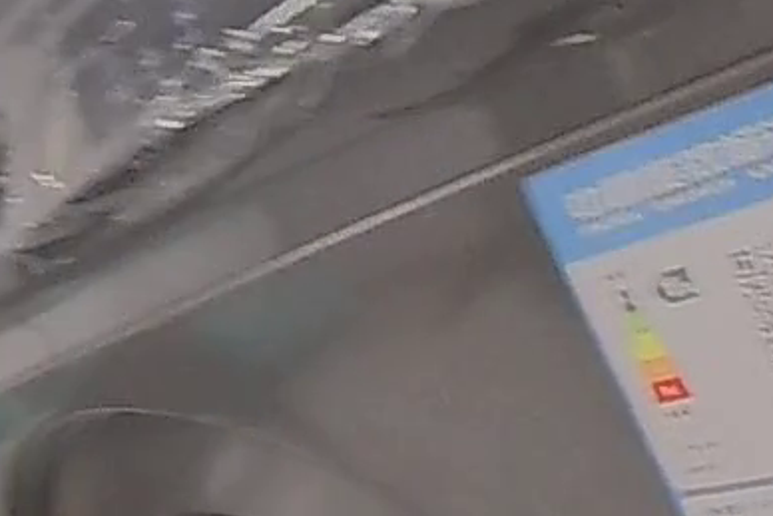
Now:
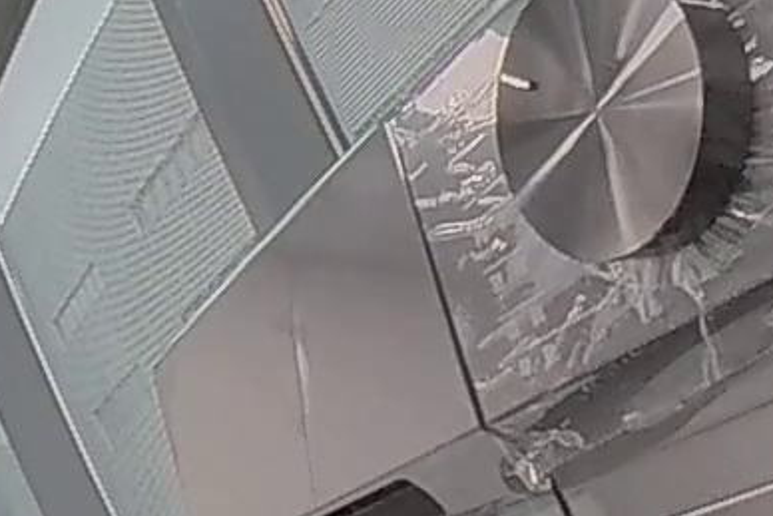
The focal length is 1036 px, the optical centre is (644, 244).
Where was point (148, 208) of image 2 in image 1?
out of view
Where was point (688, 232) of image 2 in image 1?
out of view
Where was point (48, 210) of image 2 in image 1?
out of view
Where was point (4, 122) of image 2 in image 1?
out of view
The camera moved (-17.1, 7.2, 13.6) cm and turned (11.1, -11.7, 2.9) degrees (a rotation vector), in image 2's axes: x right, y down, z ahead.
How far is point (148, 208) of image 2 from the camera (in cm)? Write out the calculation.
In image 1: out of view, so can't triangulate
Estimated depth ~ 188.5 cm
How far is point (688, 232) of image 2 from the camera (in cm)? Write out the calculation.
In image 1: out of view, so can't triangulate
Estimated depth ~ 19.8 cm
